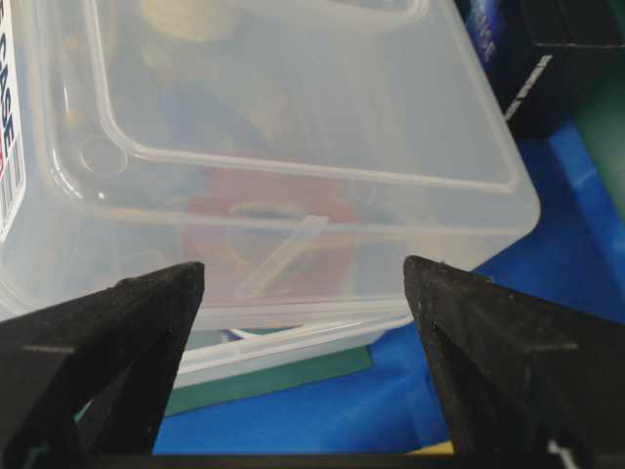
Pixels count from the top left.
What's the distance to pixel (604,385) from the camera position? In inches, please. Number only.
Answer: 3.1
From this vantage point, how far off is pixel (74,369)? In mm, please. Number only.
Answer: 87
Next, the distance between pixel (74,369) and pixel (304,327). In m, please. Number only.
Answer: 0.199
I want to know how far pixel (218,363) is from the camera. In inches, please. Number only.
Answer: 10.4
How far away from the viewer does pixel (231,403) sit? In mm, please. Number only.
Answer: 336
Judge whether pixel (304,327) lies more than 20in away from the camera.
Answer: Nope.
